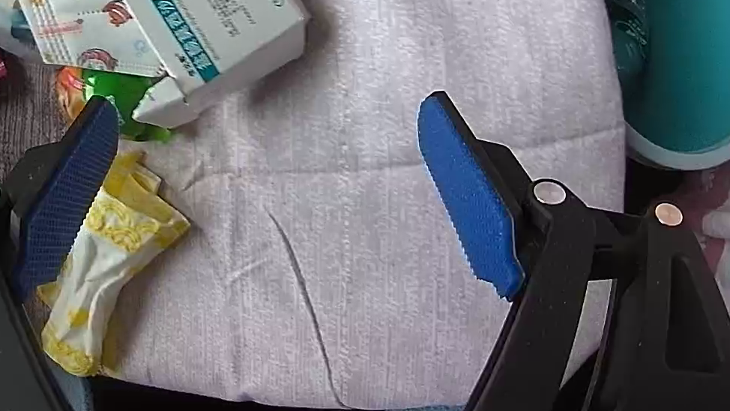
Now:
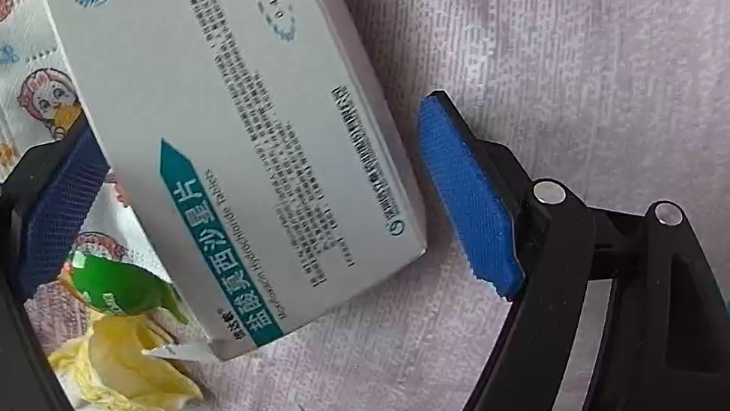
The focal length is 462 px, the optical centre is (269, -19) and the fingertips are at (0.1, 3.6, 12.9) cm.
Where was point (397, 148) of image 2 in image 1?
out of view
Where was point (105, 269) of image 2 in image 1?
[102, 80]
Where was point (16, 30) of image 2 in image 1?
out of view
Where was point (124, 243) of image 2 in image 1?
[116, 56]
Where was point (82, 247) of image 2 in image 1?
[86, 69]
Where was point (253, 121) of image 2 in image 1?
out of view
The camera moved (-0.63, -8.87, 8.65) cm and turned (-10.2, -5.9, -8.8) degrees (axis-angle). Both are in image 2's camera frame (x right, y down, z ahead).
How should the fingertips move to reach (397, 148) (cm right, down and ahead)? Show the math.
Same point in image 1: out of view, so can't triangulate
Depth ≈ 11.2 cm
Right of the camera ≈ 3.4 cm
Down from the camera ≈ 4.4 cm
From the fingertips = (right, down, depth) − fingertips = (3.4, 4.4, 11.2) − (0.1, 3.6, 12.9) = (3.3, 0.8, -1.7) cm
If I closed now, would that point be between the fingertips? maybe
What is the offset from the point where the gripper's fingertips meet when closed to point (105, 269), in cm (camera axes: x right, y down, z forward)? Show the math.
Same point in image 1: (102, 80)
Lens distortion: too large to triangulate
Depth ≈ 11.1 cm
Right of the camera ≈ -4.8 cm
Down from the camera ≈ 8.5 cm
From the fingertips = (right, down, depth) − fingertips = (-4.8, 8.5, 11.1) − (0.1, 3.6, 12.9) = (-4.9, 4.9, -1.8) cm
If I closed now, would that point be between the fingertips? no
